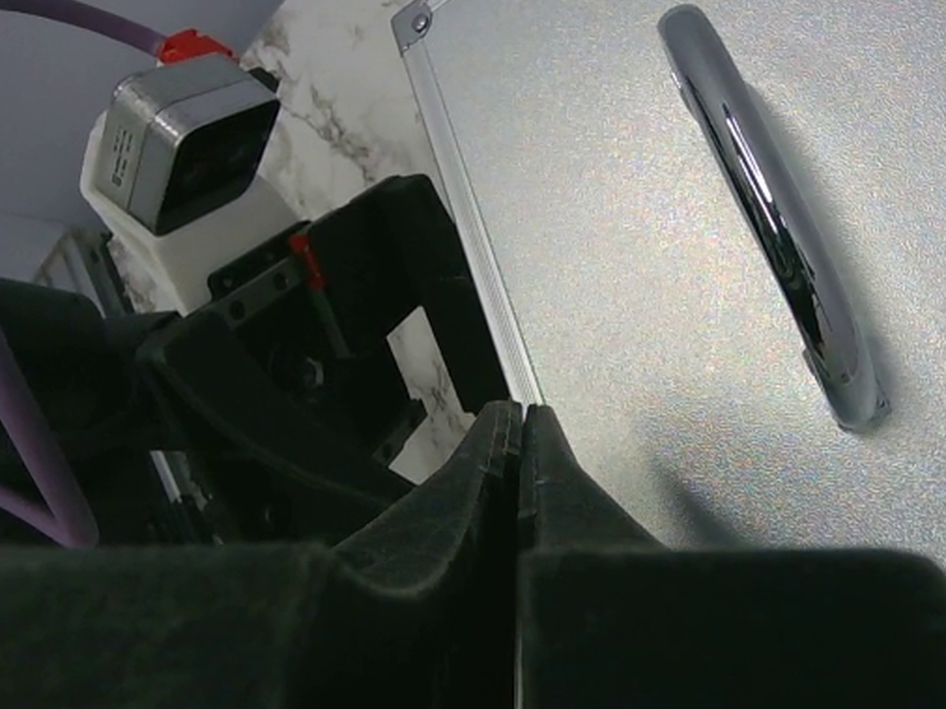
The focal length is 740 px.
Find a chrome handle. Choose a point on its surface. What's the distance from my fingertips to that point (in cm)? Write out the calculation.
Where the fingertips would meet: pixel (522, 421), depth: about 14.9 cm
Chrome handle: pixel (715, 90), depth: about 13.4 cm
Ahead = object depth - fingertip depth = 13.4 - 14.9 = -1.5 cm
Right of the fingertips: about 3.6 cm
Down from the fingertips: about -6.2 cm
Total distance = sqrt(ahead^2 + right^2 + down^2) = sqrt((-1.5)^2 + 3.6^2 + (-6.2)^2) = 7.3 cm
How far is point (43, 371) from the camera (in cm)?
22.9
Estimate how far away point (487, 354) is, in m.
0.285
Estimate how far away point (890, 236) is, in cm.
15.7
